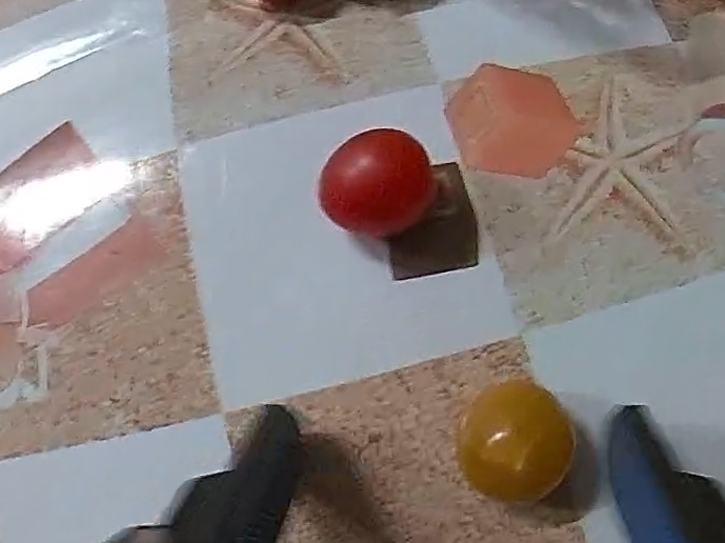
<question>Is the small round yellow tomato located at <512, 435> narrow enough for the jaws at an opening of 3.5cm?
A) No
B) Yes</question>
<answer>B) Yes</answer>
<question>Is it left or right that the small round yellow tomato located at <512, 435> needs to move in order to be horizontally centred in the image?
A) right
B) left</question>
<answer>B) left</answer>
